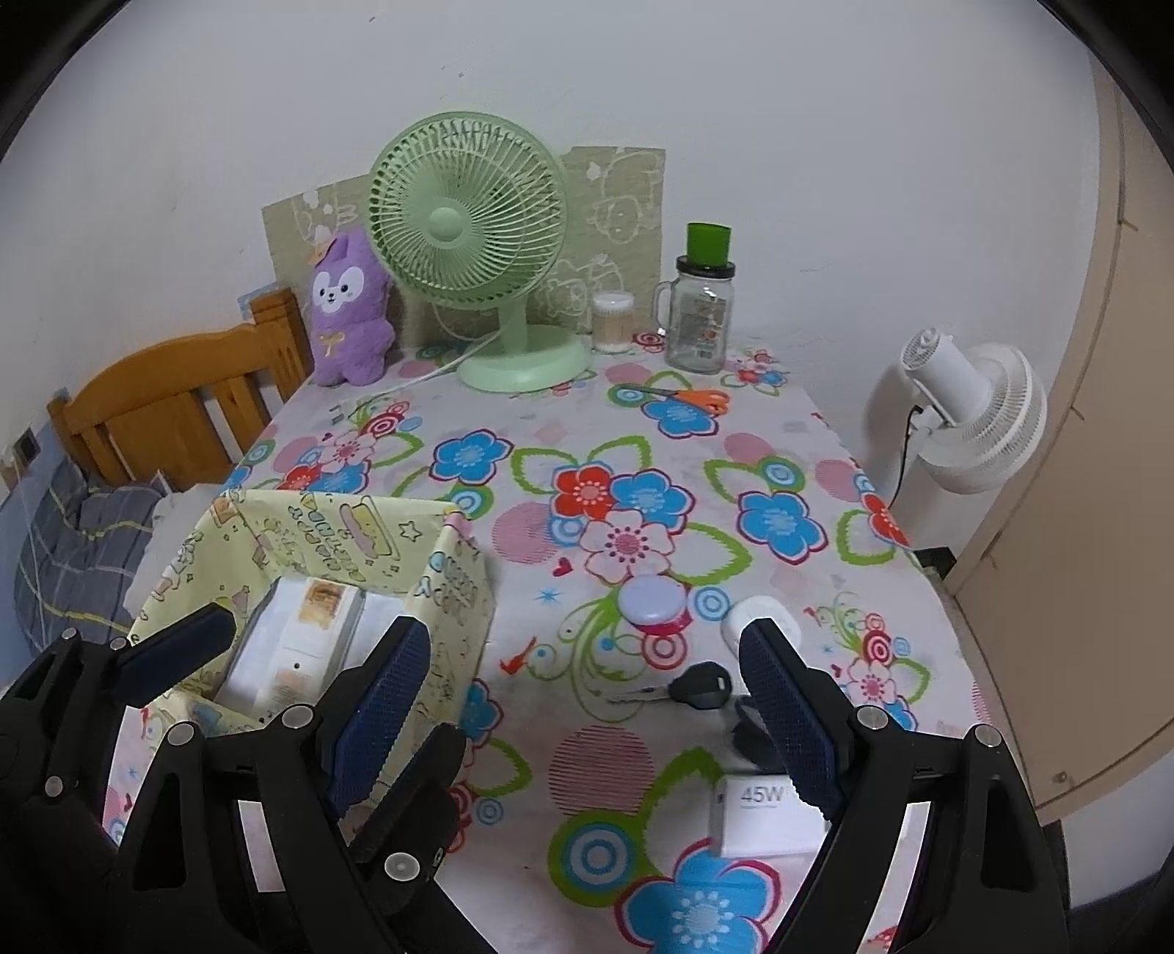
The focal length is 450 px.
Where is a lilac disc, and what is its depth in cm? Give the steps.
Location: (650, 599)
Opposite edges: (618, 603), (686, 597)
Size in pixels = sqrt((686 - 618)^2 + (603 - 597)^2) = 68 px
Physical size: about 4.5 cm
Depth = focal length * physical size / size in pixels = 450 * 4.5 / 68 = 29.8 cm
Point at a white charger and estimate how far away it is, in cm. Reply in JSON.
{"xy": [764, 808], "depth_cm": 17.4}
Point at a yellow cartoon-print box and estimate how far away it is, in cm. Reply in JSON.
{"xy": [331, 529], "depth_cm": 25.5}
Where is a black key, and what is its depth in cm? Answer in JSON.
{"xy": [698, 687], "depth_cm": 24.9}
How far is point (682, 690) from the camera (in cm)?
24.9
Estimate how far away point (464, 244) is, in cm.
36.1
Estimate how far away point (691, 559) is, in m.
0.328
